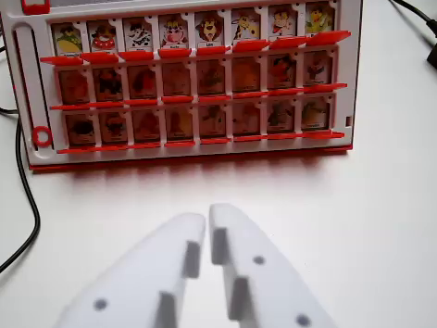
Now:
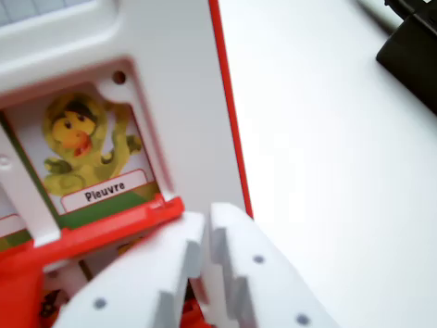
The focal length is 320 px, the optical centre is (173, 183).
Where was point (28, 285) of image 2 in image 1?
[299, 41]
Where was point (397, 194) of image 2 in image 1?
[422, 109]
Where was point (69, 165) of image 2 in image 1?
[311, 24]
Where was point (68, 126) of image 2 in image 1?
[315, 13]
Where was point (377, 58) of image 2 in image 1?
[427, 59]
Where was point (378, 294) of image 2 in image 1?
[401, 138]
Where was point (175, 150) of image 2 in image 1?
[343, 22]
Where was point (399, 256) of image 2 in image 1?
[416, 128]
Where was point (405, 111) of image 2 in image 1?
[436, 82]
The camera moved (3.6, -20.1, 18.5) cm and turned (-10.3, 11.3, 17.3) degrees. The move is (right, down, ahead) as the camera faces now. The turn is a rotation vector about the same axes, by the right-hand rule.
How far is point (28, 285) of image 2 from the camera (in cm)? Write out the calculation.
Match in image 1: (299, 41)
Lens distortion: small
Without the rotation = (299, 41) rotated by (10.3, -11.3, -17.3) degrees = (182, -50)
Disparity in y = -50 - 285 = -335 px
Pixels from centre = -50 - 183 = -233 px
Depth = (focal length * move down - pixels from centre * move ahead) / disparity = (320 * (-20.1) - (-233) * 18.5) / (-335) = (-6432 - (-4310.5)) / (-335) = -2121.5 / (-335) = 6.3 cm
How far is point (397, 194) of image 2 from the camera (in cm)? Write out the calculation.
Match in image 1: (422, 109)
Lens distortion: small
Without the rotation = (422, 109) rotated by (10.3, -11.3, -17.3) degrees = (309, -2)
Disparity in y = -2 - 194 = -196 px
Pixels from centre = -2 - 183 = -185 px
Depth = (focal length * move down - pixels from centre * move ahead) / disparity = (320 * (-20.1) - (-185) * 18.5) / (-196) = (-6432 - (-3422.5)) / (-196) = -3009.5 / (-196) = 15.4 cm
